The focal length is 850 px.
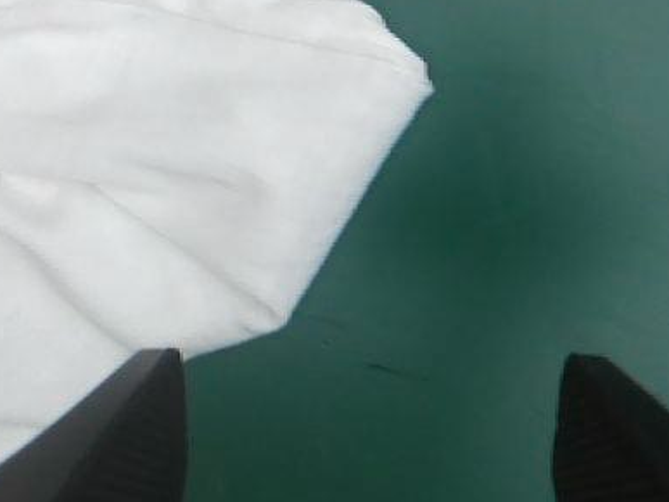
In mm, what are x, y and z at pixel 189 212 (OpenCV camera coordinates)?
(-36, -10, 216)

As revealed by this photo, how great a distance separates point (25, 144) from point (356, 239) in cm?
8.8

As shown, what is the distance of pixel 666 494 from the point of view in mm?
85

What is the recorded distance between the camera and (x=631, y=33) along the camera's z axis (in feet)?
0.67

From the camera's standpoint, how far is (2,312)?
8.96 inches

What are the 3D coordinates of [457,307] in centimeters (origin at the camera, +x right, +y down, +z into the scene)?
(3.2, 1.5, 22.4)

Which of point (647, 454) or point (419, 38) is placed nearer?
point (647, 454)

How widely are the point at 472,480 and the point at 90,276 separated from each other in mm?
113

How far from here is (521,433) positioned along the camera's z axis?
22.6cm

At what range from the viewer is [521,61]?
0.689ft

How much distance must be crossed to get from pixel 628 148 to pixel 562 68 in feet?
0.08

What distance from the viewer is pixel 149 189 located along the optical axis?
0.22 meters

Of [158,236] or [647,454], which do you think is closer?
[647,454]

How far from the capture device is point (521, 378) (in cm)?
22.4

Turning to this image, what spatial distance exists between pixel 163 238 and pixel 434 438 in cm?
8.9

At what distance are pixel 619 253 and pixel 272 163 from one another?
0.09m

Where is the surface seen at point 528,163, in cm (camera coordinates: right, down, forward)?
(4.9, -2.2, 21.4)

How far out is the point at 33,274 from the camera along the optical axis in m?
0.23

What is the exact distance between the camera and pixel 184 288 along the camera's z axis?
0.22m

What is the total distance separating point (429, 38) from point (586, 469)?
132 mm

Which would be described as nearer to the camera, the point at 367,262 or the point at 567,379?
the point at 567,379
